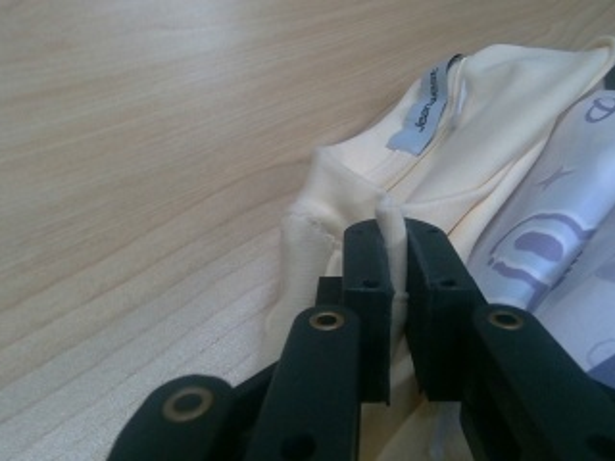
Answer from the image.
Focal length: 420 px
Q1. I'm trying to tell which is farther from the camera, the collar label seen at (427, 116) or the yellow fabric seen at (391, 225).
A1. The collar label

Q2. Give me the depth of the point at (60, 356). No need to be exact.
A2. Around 130 mm

Q3. Compared with the point at (454, 310), is the point at (6, 210) farther from the camera? Answer yes or no.
A3. Yes

Q4. At what distance from the camera does the point at (496, 33) appear? No need to be exact.
A4. Around 266 mm

Q5. Based on this photo, what's the distance between the point at (496, 33) and the collar label seen at (427, 116)? No need to be exact.
A5. Around 164 mm

Q6. Give the depth of the point at (91, 408) relative to the camera. No need to be exact.
A6. Around 124 mm

